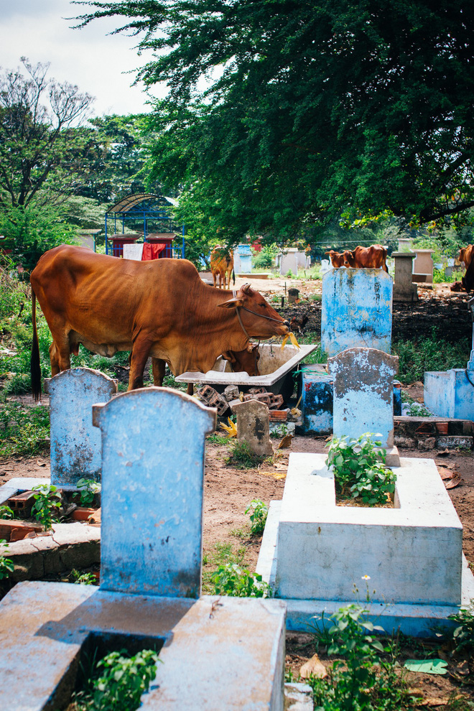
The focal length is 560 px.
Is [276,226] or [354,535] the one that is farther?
[276,226]

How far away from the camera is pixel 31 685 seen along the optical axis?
196 centimetres

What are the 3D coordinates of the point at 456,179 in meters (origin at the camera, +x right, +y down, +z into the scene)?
(4.44, -3.57, 11.38)

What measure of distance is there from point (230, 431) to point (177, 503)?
14.0ft

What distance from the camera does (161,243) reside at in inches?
774

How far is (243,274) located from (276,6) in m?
20.5

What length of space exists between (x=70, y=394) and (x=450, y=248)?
110 ft

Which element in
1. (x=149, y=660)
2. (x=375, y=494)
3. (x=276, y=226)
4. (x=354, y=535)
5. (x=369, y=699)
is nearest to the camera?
(x=149, y=660)

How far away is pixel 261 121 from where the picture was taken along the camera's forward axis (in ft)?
33.9

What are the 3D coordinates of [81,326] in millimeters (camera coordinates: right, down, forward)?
(-2001, -374, 7230)

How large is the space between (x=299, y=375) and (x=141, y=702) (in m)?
6.45

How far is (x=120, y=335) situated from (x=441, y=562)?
499cm

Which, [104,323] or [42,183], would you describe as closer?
[104,323]

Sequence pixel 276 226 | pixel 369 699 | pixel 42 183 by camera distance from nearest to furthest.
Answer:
pixel 369 699
pixel 276 226
pixel 42 183

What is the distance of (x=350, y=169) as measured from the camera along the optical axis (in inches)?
392

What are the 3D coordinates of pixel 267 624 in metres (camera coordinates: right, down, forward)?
(0.12, 1.09, 2.29)

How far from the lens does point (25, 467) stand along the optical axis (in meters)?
5.70

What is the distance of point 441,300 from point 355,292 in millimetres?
9351

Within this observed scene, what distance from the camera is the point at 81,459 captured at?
4.33m

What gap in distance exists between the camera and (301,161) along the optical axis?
11367 millimetres

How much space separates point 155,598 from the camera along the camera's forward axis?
251 centimetres

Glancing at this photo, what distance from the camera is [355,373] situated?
4.54 metres

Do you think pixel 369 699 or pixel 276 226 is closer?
pixel 369 699
